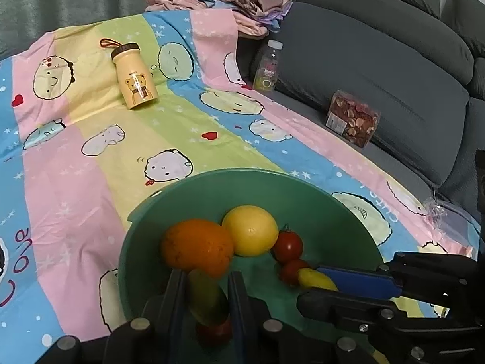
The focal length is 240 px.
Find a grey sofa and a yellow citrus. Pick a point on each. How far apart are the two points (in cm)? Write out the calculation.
Grey sofa: at (388, 56), depth: about 41.9 cm
Yellow citrus: at (251, 229), depth: about 22.6 cm
Offset across the image: about 63.4 cm
Depth offset = 41.9 - 22.6 = 19.3 cm
Distance = sqrt(offset across the image^2 + depth offset^2) = sqrt(63.4^2 + 19.3^2) = 66.3 cm
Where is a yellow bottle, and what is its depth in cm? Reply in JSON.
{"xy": [134, 82], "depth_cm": 41.2}
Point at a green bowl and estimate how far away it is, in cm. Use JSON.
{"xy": [328, 211], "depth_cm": 21.9}
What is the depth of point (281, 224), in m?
0.257
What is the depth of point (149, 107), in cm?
45.9
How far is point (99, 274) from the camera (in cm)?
20.0
